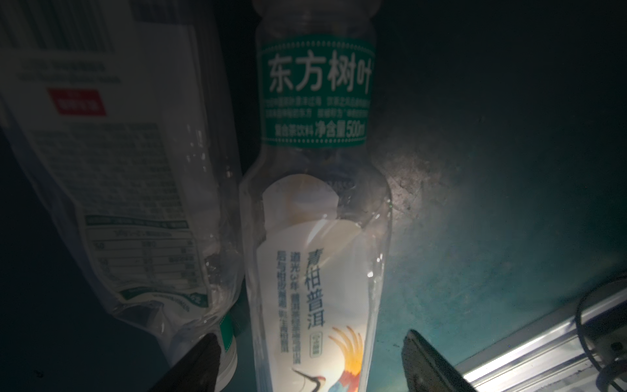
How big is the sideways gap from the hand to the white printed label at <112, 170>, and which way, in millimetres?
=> Left by 62 millimeters
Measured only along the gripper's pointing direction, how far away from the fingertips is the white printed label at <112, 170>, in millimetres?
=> About 7 millimeters
